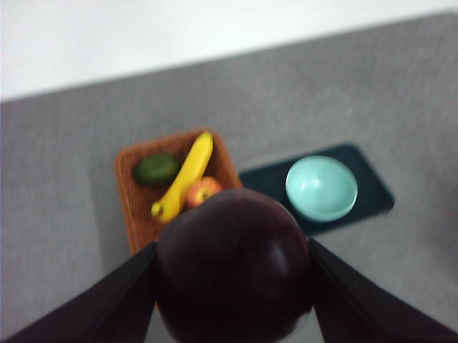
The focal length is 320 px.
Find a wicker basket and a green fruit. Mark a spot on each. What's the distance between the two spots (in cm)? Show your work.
Wicker basket: at (136, 206), depth: about 55.3 cm
Green fruit: at (156, 168), depth: about 57.4 cm
Difference in the image plane: about 7.1 cm
Depth difference = 57.4 - 55.3 = 2.1 cm
Straight-line distance = sqrt(difference in the image plane^2 + depth difference^2) = sqrt(7.1^2 + 2.1^2) = 7.4 cm
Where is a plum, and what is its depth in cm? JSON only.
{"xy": [232, 265], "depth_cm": 9.1}
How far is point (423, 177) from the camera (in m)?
0.652
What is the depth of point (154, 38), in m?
0.747
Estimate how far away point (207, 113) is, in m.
0.732
